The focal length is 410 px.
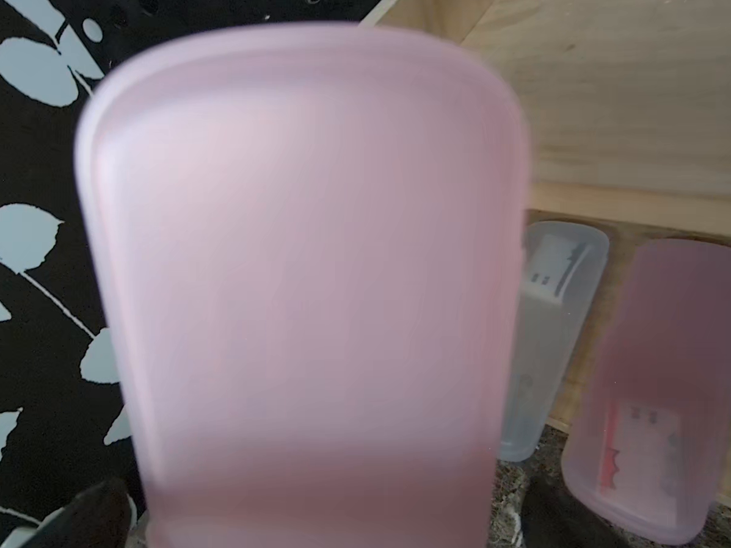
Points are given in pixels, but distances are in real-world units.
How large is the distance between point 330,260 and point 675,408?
0.32 m

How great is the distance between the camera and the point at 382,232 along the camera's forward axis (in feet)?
0.21

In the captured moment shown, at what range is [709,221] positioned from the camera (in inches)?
5.92

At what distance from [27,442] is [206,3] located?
575 millimetres

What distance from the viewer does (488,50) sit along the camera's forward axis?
0.27 metres

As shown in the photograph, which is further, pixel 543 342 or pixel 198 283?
pixel 543 342

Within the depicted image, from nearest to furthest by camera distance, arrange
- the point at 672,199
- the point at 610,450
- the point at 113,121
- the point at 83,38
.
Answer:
the point at 113,121, the point at 672,199, the point at 610,450, the point at 83,38

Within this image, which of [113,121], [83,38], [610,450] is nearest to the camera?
[113,121]

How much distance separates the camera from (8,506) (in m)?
0.52

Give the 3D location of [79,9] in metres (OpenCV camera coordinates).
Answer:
(-0.312, -0.268, 0.407)

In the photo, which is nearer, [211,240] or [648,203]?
[211,240]

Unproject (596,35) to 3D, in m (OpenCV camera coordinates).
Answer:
(0.122, -0.121, 0.236)

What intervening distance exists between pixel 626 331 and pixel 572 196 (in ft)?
0.67

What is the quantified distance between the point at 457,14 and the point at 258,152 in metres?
0.27

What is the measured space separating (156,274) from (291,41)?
0.04m

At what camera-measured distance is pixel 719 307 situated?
324 millimetres

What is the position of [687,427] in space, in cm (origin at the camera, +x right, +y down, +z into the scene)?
(19.9, 8.9, 28.5)

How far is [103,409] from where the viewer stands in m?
0.59

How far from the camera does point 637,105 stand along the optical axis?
19.2 centimetres

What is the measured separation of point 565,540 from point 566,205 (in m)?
0.12

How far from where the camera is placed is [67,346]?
0.53m

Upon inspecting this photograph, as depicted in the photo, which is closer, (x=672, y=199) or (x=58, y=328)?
(x=672, y=199)

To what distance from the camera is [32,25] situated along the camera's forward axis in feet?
1.38
